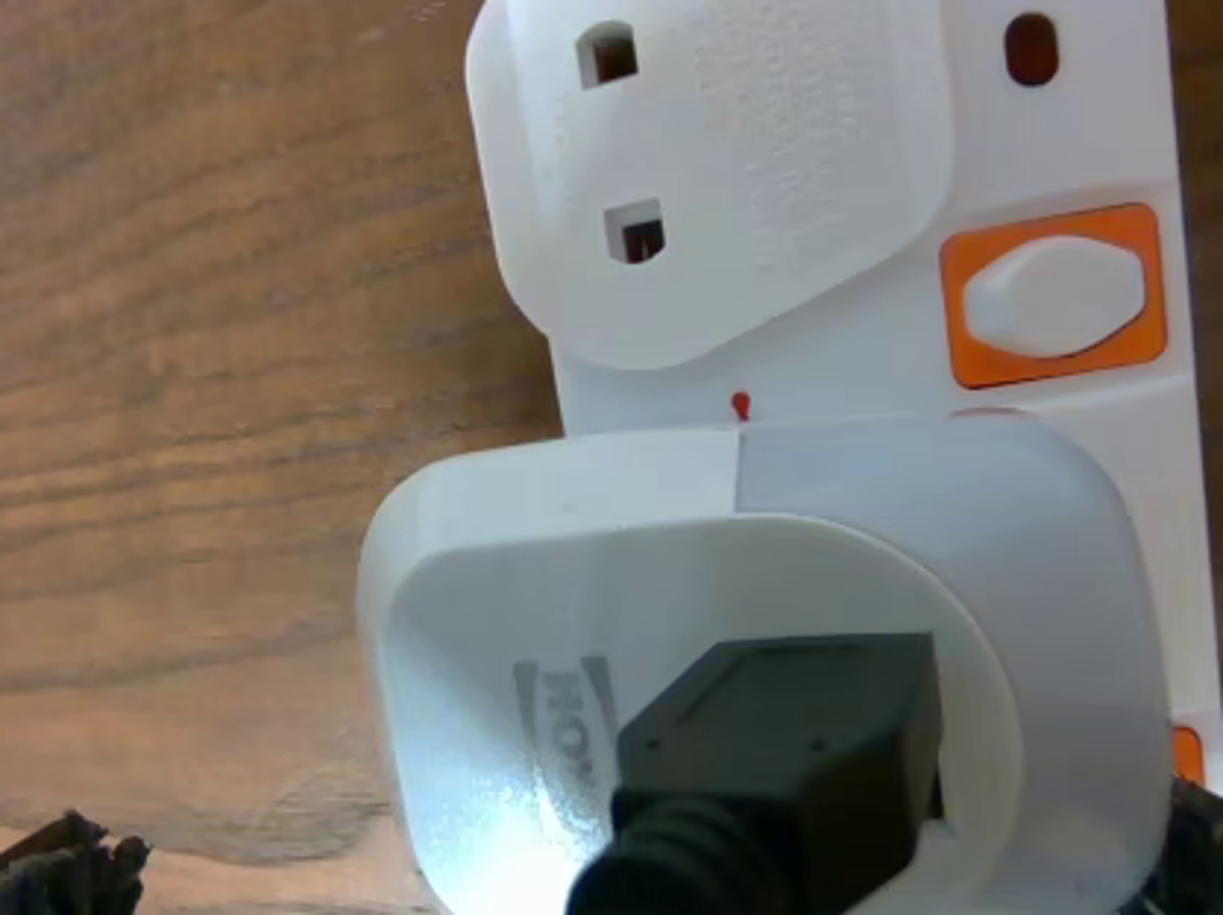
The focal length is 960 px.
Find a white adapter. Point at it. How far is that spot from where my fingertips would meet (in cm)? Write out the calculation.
Where the fingertips would meet: at (552, 873), depth ≈ 9.5 cm
White adapter: at (834, 203), depth ≈ 9.3 cm
Ahead = object depth − fingertip depth = 9.3 − 9.5 = -0.2 cm
Right of the fingertips ≈ 2.8 cm
Down from the fingertips ≈ -6.6 cm
Total distance = √(ahead² + right² + down²) = √((-0.2)² + 2.8² + (-6.6)²) = 7.2 cm
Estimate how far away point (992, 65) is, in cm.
8.9
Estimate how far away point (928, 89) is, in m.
0.089
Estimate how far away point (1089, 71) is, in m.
0.089
